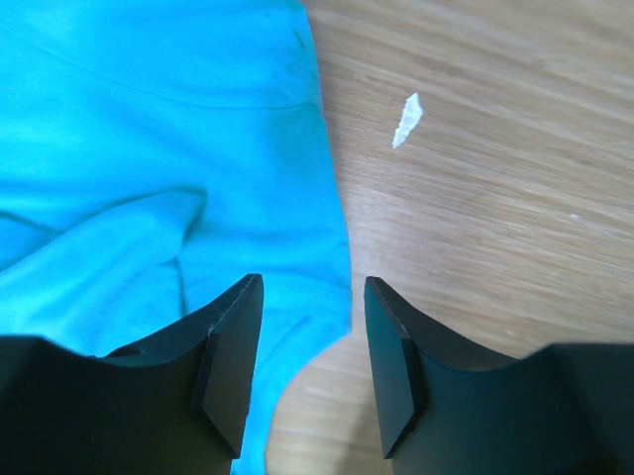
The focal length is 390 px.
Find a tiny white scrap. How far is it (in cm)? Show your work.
Location: (412, 111)
Edges: (401, 144), (418, 96)
Size in the image = sqrt((418 - 401)^2 + (144 - 96)^2) = 51 px
Physical size ≈ 2.6 cm
Distance from the camera = focal length * physical size / size in the image = 390 * 2.6 / 51 = 19.9 cm
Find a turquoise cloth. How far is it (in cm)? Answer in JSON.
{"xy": [165, 160], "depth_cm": 20.6}
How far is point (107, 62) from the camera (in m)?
0.19
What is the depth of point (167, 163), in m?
0.21
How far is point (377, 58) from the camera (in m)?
0.20
